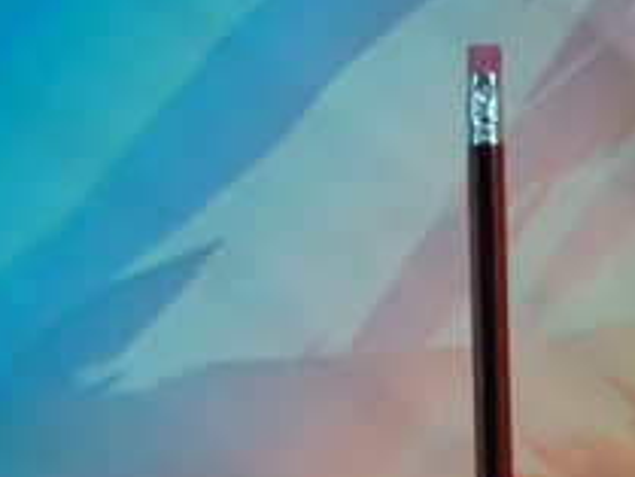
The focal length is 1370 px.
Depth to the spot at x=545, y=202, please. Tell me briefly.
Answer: Depth: 314mm.
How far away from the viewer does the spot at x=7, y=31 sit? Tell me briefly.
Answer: 324mm from the camera.
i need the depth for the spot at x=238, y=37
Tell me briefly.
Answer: 318mm, roughly.
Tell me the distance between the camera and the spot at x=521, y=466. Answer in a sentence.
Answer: That's 321mm.
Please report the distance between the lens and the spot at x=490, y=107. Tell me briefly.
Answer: 312mm.
